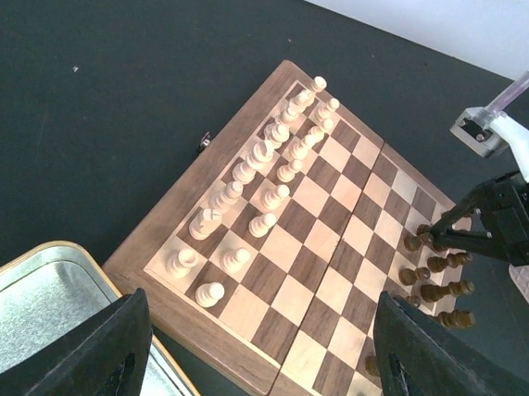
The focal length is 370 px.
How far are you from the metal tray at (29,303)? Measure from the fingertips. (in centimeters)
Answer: That's about 20.6 centimeters.
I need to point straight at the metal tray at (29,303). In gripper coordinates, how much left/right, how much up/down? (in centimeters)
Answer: It's 15.1 centimeters left and 9.4 centimeters down in the gripper's frame.
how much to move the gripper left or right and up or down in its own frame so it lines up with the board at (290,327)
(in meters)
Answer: The alignment correction needed for the board at (290,327) in the gripper frame is 0.019 meters right and 0.143 meters down.
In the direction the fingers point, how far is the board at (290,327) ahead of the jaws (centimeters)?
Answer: 13.3 centimeters or so.
